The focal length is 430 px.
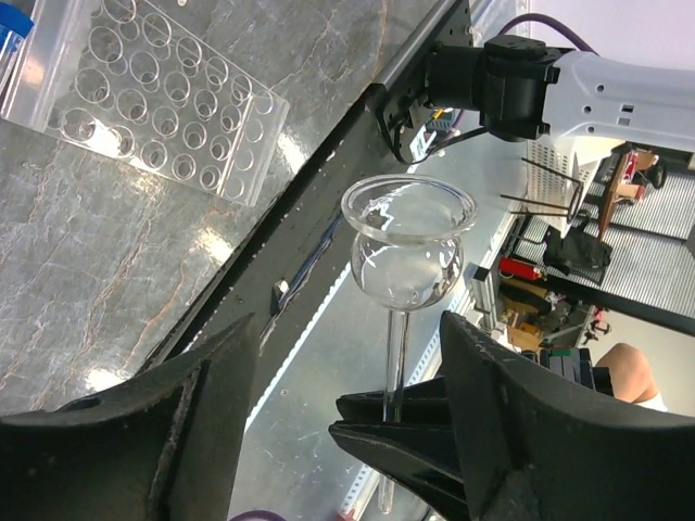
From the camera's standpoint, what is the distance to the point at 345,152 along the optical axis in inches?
15.81

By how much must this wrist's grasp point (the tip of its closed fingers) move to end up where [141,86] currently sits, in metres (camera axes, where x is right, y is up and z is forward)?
(-0.102, 0.105, 0.058)

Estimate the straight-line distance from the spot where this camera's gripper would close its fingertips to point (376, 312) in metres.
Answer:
0.409

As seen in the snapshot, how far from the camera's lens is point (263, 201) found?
0.340m

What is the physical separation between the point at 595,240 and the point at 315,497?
3401 millimetres

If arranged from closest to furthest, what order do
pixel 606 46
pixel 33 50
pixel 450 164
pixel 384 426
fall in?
pixel 384 426, pixel 33 50, pixel 450 164, pixel 606 46

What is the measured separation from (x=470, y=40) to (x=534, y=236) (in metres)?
3.572

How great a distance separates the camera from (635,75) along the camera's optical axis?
0.337 m

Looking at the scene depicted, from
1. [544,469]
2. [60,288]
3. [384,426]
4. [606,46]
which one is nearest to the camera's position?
[544,469]

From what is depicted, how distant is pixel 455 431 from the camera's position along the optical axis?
12.4 centimetres

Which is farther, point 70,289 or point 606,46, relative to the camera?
point 606,46

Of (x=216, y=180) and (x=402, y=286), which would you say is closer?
(x=402, y=286)

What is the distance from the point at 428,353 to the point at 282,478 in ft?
1.180

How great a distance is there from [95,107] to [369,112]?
267 millimetres

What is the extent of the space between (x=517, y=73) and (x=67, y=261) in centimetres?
37.7

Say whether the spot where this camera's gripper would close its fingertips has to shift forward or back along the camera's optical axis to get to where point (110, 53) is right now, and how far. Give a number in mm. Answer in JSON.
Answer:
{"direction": "forward", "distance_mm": 42}

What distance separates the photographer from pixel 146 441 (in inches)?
2.64

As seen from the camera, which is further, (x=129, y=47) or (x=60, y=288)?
(x=60, y=288)

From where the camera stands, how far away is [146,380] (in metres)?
0.085

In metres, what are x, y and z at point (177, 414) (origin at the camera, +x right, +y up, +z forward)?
(-0.033, -0.028, 0.079)

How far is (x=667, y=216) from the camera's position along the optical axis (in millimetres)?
3265

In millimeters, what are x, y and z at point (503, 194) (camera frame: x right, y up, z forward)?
(295, 133, 837)

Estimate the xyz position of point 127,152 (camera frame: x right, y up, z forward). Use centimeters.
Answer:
(-11.3, 5.5, 21.1)

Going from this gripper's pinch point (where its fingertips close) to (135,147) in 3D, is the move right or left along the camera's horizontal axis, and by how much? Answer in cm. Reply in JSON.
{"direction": "left", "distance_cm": 10.9}

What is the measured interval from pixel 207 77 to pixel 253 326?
0.532 feet

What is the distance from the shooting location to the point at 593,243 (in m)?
3.320

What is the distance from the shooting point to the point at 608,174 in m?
2.961
